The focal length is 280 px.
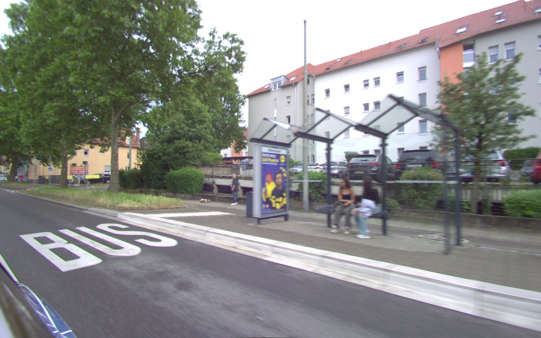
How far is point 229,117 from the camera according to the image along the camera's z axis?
38.9 metres

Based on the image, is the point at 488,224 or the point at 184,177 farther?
the point at 184,177

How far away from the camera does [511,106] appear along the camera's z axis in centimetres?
872

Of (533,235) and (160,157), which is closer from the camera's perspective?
(533,235)

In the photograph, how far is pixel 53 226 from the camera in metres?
8.12

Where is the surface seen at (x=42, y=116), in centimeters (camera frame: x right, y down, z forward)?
(-1542, -347, 1938)

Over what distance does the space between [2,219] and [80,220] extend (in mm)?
3334

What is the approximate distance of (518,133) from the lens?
9.04m

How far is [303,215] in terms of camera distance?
11347 millimetres

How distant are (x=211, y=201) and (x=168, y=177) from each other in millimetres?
5390

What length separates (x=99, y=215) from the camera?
10313mm

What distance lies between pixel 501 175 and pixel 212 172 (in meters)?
19.1

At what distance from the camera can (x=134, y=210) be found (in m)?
10.8

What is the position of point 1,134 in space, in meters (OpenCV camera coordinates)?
(-29.98, -3.64, 31.79)

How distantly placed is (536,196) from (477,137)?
7.74ft

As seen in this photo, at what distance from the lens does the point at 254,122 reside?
43.2 meters

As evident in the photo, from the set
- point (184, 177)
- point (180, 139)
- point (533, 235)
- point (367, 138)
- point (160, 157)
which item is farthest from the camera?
point (367, 138)

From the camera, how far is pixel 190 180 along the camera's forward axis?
1898 cm

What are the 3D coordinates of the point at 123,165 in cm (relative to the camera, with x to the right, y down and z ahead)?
(-3137, -55, 6165)

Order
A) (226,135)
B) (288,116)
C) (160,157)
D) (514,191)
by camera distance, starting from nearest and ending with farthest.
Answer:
1. (514,191)
2. (160,157)
3. (288,116)
4. (226,135)

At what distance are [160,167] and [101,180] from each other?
2538 cm

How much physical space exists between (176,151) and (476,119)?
62.9 feet

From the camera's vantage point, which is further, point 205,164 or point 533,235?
point 205,164
